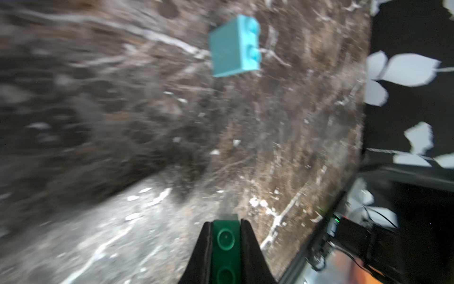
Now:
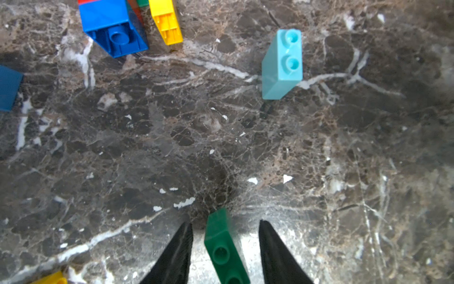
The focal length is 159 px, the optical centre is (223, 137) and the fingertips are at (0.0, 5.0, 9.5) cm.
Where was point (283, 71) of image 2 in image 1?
[247, 61]
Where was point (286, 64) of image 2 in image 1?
[249, 55]
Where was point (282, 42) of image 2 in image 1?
[245, 30]
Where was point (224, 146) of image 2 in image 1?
[187, 131]
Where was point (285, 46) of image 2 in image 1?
[247, 35]
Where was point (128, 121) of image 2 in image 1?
[37, 132]
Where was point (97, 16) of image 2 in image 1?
out of view
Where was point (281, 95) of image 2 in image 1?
[231, 74]
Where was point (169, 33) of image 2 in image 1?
out of view
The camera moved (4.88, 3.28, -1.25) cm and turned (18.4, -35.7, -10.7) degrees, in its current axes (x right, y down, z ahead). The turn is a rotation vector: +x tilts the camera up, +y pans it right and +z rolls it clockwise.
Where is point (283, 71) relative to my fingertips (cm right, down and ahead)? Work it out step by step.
Match in image 1: (247, 61)
Lens distortion: small
Corrected for the turn = (247, 61) rotated by (-18.4, 35.7, 10.7) degrees = (382, 120)
Disparity in x = 382 - 283 = 99 px
Pixels from centre = 382 - 223 = 159 px
Depth = (focal length · move right - pixels from centre · move ahead) / disparity = (159 · 4.88 - 159 · (-1.25)) / 99 = (775.92 - (-198.75)) / 99 = 974.67 / 99 = 9.8 cm
Right of the camera ≈ 3.7 cm
Down from the camera ≈ -3.9 cm
From the fingertips = (right, down, depth) - fingertips = (3.7, -3.9, 9.8) - (0.0, 5.0, 9.5) = (3.7, -8.9, 0.3) cm
Between the fingers? no
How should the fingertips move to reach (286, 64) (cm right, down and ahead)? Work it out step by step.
Match in image 1: (249, 55)
Lens distortion: small
Corrected for the turn = (249, 55) rotated by (-18.4, 35.7, 10.7) degrees = (386, 113)
Disparity in x = 386 - 286 = 100 px
Pixels from centre = 386 - 223 = 163 px
Depth = (focal length · move right - pixels from centre · move ahead) / disparity = (159 · 4.88 - 163 · (-1.25)) / 100 = (775.92 - (-203.75)) / 100 = 979.67 / 100 = 9.8 cm
Right of the camera ≈ 3.9 cm
Down from the camera ≈ -4.2 cm
From the fingertips = (right, down, depth) - fingertips = (3.9, -4.2, 9.8) - (0.0, 5.0, 9.5) = (3.9, -9.2, 0.3) cm
Between the fingers? no
